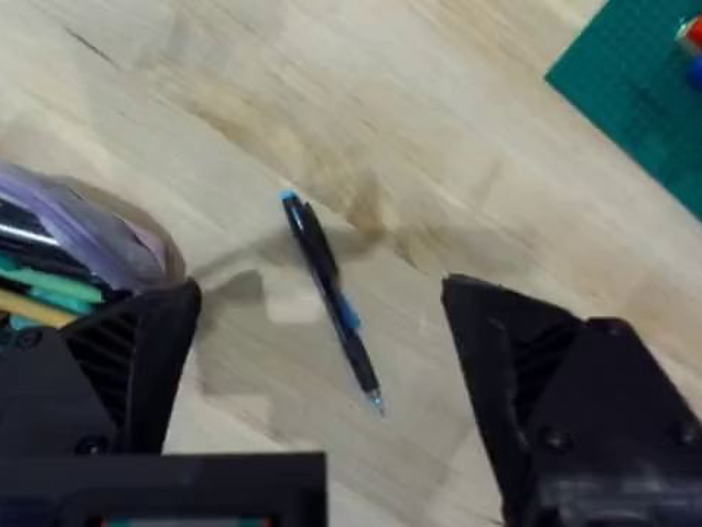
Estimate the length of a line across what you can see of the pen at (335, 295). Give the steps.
Actual size ≈ 14.1 cm
Edge pixels: (291, 192), (382, 403)
Apparent size = √((382 − 291)² + (403 − 192)²) = 230 px
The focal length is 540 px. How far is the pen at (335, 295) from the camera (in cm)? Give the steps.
Distance = focal length × actual size / apparent size = 540 × 14.1 / 230 = 33.1 cm
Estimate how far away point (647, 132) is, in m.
0.339
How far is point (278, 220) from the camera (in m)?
0.325
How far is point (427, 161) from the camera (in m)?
0.331
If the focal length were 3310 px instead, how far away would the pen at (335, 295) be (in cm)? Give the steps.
Distance = focal length × actual size / apparent size = 3310 × 14.1 / 230 = 202.9 cm
